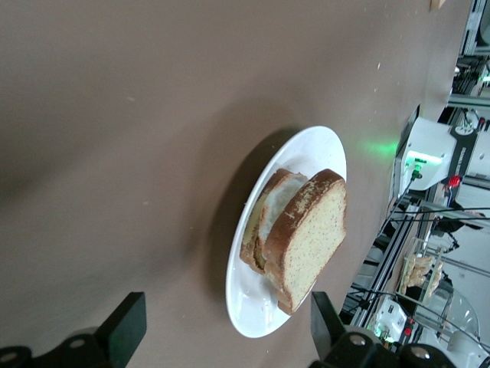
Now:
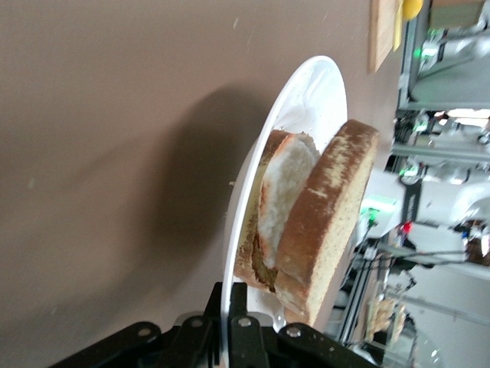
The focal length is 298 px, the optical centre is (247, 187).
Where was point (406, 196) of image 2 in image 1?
[455, 149]
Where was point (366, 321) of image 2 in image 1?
[400, 275]
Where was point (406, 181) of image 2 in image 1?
[459, 132]
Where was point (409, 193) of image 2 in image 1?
[460, 146]
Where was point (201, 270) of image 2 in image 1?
hidden
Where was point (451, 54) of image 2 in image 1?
out of view
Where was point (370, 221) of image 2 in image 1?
[415, 172]
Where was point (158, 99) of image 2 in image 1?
[225, 33]
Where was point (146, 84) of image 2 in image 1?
[216, 19]
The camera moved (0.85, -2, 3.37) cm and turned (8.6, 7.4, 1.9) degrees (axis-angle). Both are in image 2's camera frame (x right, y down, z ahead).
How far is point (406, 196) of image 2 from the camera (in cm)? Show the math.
Match in image 1: (455, 149)
Lens distortion: small
With the camera's turn undone = (455, 149) rotated by (-8.6, -7.4, -1.9) degrees = (400, 189)
Disparity in y = 189 - 196 = -7 px, too small to triangulate
Estimated depth ≈ 74.3 cm
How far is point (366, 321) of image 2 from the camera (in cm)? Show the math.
Match in image 1: (400, 275)
Lens distortion: small
With the camera's turn undone = (400, 275) rotated by (-8.6, -7.4, -1.9) degrees = (364, 315)
Disparity in y = 315 - 321 = -6 px, too small to triangulate
Estimated depth ≈ 164.5 cm
